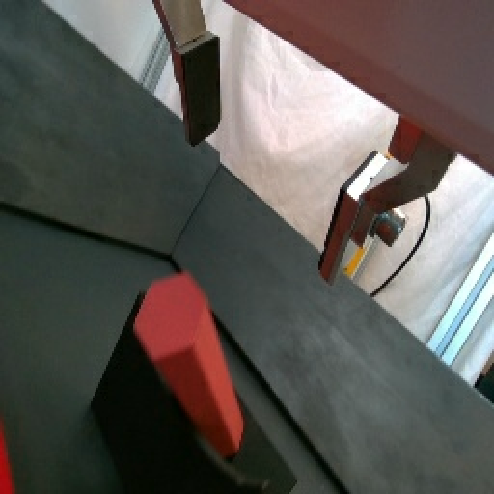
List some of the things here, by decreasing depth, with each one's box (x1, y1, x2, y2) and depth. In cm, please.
black block: [93, 297, 295, 494]; 17.8 cm
red object: [135, 274, 243, 457]; 13.1 cm

